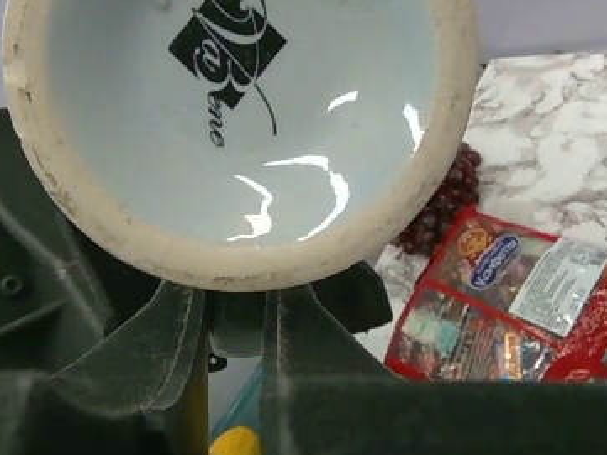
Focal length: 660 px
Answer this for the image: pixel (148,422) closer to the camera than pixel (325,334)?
yes
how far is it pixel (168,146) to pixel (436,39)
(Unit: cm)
4.2 centimetres
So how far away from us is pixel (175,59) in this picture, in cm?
9.7 centimetres
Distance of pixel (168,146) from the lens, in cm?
9.9 centimetres
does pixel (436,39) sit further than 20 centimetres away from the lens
no
